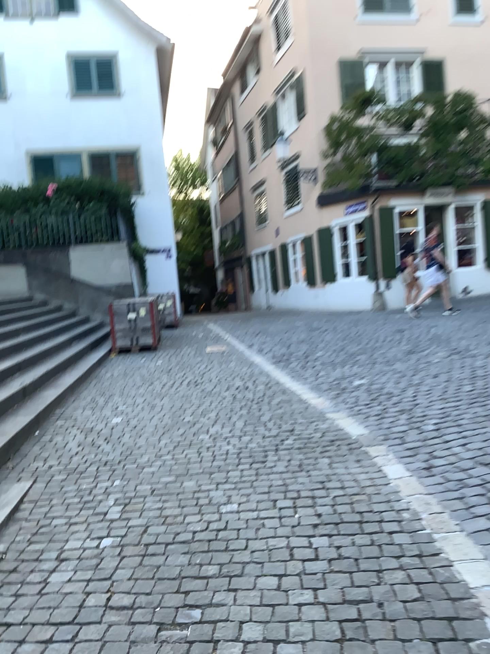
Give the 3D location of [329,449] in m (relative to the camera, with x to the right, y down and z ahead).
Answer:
(0.60, 0.91, 3.82)

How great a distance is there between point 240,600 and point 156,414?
9.58ft

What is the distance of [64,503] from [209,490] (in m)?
0.85

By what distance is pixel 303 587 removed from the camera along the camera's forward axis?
2223mm

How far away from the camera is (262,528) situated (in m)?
2.72

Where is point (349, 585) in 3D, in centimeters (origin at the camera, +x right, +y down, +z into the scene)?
(43, 108, 222)

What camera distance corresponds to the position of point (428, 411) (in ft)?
14.4

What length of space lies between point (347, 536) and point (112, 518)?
126 centimetres

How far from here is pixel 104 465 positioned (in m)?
3.80

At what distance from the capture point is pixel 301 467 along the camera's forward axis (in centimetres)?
352

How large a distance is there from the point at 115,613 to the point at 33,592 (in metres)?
0.43

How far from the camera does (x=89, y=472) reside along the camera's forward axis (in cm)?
367

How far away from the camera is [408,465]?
342 cm

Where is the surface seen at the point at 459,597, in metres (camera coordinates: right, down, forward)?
(0.82, 1.06, 2.07)

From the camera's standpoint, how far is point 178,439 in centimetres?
426

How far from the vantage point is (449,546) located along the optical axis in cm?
244
